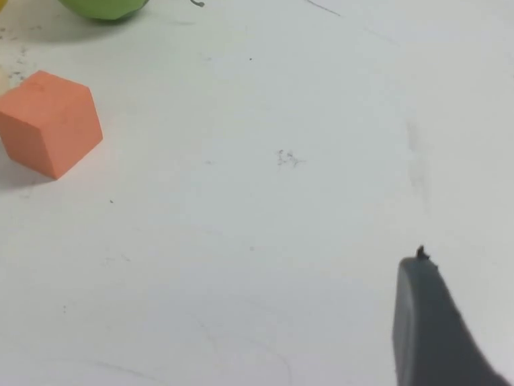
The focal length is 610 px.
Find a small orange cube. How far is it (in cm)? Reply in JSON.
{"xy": [44, 112], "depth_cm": 29.4}
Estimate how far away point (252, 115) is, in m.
0.338
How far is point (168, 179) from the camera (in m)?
0.305
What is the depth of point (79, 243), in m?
0.278
